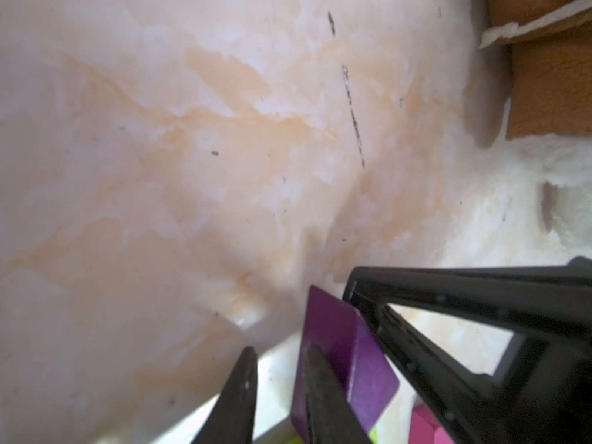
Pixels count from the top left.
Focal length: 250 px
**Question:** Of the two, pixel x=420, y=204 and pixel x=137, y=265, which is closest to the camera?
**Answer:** pixel x=137, y=265

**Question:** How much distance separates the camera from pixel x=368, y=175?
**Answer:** 12.2 cm

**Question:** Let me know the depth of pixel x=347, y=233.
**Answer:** 11.9 cm

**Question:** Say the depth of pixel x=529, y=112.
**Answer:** 15.4 cm

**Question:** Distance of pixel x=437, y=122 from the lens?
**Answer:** 14.8 cm

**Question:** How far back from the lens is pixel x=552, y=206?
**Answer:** 23.7 cm

